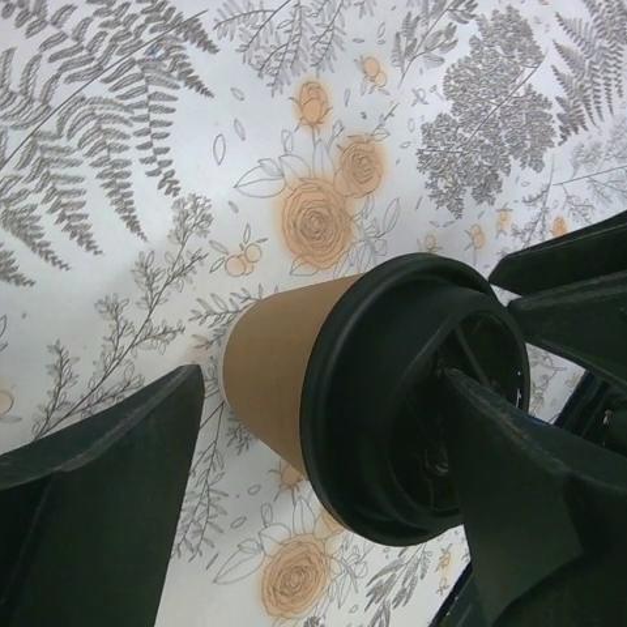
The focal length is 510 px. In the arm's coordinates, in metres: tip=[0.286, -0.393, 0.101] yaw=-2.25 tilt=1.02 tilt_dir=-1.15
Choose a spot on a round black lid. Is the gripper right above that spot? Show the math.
Round black lid: at (418, 391)
Spot straight below the gripper: (318, 380)
Gap right in the image ~ 0.015 m
Gap up in the image ~ -0.002 m
Image right, in the arm's axes = (cos(yaw), sin(yaw)) = (cos(-2.25), sin(-2.25)) = (-0.628, -0.778)
Image up, in the arm's axes = (-sin(yaw), cos(yaw)) = (0.778, -0.628)
Move = gap right * image right + gap up * image up = 0.015 * (-0.628, -0.778) + (-0.002) * (0.778, -0.628) = (-0.011, -0.010) m
Goal = tip + move = (0.286, -0.393) + (-0.011, -0.010) = (0.275, -0.403) m
Length of the move = sqrt((-0.011)**2 + (-0.010)**2) = 0.015 m
Lined up (within 0.02 m)? 0.015 < 0.02, so yes
